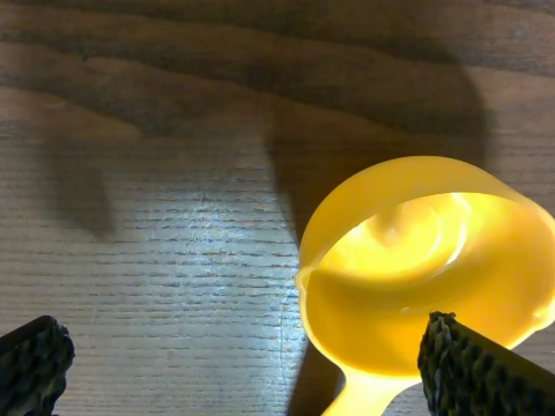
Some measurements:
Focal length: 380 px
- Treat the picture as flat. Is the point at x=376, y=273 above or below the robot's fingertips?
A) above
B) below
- A)
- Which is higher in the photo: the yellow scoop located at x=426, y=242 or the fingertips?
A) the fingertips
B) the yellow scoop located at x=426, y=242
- B)
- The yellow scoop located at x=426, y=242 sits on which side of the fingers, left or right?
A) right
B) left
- A)
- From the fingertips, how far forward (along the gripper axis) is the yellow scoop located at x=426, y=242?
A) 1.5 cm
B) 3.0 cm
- B)
